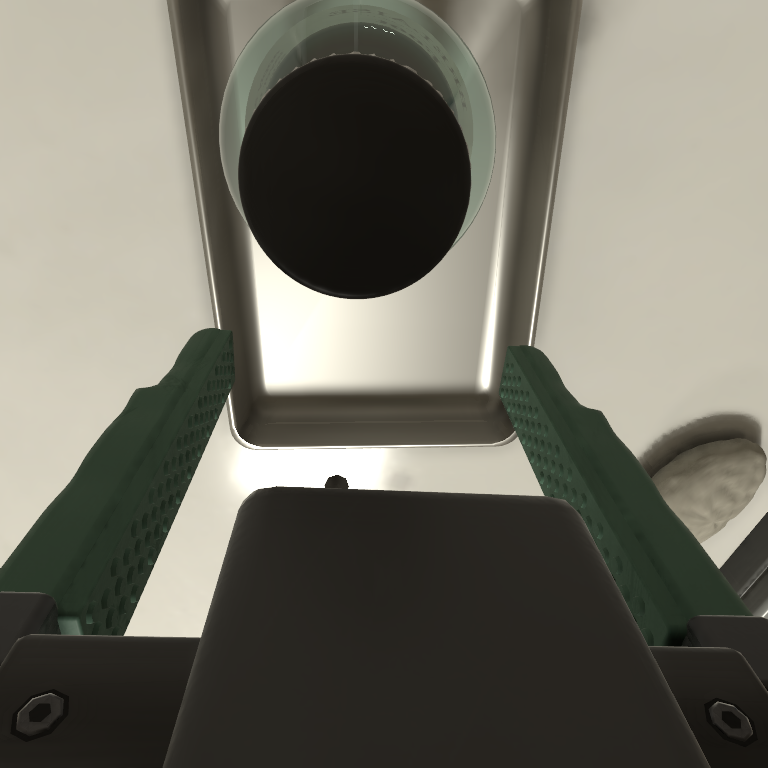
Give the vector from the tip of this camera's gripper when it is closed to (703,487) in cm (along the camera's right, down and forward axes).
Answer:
(17.0, 6.0, 12.0)

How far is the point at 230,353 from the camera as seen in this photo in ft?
0.515

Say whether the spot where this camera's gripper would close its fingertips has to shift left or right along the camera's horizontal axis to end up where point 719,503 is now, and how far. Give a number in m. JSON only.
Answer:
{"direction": "right", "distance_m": 0.180}

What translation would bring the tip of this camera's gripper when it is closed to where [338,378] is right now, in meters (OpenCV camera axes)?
(-0.019, 0.004, 0.112)

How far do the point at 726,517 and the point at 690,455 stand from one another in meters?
0.039

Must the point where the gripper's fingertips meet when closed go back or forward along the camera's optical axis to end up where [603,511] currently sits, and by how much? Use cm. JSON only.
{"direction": "back", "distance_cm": 6.7}

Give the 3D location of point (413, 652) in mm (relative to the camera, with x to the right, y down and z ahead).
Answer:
(2, 17, 36)

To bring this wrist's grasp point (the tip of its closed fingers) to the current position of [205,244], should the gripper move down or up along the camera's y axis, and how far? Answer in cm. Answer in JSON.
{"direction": "up", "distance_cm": 4.9}

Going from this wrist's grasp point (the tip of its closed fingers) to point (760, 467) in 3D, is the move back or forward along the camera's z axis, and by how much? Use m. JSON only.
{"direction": "forward", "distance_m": 0.126}

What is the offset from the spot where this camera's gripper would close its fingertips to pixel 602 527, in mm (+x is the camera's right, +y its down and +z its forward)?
(44, 32, -68)

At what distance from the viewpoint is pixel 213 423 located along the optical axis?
14.4 cm

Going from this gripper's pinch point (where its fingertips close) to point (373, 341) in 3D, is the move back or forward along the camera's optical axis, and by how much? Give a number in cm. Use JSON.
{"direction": "forward", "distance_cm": 10.3}

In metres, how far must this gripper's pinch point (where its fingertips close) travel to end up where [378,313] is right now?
0.100

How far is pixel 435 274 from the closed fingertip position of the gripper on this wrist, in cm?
10.3

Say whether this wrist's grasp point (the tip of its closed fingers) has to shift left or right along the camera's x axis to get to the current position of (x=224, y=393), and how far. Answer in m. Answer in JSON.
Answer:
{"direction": "left", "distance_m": 0.040}

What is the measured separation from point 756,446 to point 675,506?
5.6 centimetres

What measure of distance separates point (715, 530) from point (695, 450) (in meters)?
0.048

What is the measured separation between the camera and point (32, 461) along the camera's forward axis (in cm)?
30.3

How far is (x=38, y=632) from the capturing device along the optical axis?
0.228ft

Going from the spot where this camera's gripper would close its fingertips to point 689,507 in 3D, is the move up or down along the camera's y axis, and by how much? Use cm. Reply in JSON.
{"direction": "down", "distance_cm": 7.1}
